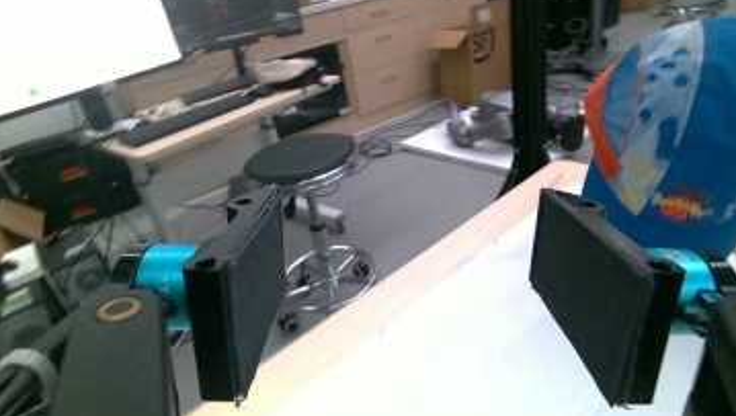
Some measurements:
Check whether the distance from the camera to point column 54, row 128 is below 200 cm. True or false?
False.

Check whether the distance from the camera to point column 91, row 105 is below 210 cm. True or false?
True.

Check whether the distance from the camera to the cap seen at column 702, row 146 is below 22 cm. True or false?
False.

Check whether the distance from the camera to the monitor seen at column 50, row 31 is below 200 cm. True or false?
True.

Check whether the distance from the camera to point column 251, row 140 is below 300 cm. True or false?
True.

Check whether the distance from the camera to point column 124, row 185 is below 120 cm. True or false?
False.

